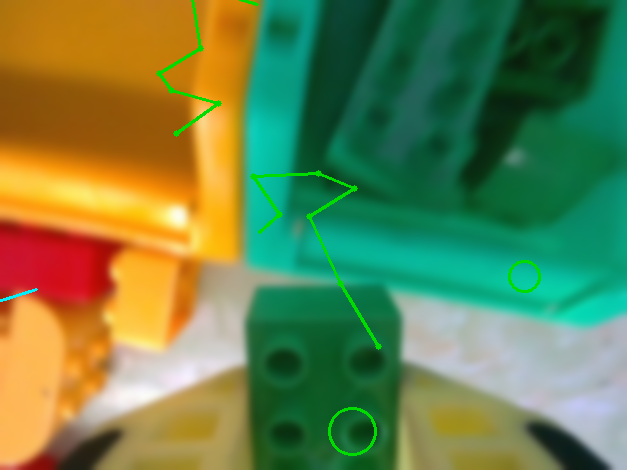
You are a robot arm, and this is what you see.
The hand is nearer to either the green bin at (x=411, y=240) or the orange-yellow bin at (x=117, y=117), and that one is the green bin.
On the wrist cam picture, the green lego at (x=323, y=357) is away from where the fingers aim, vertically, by 18 mm up.
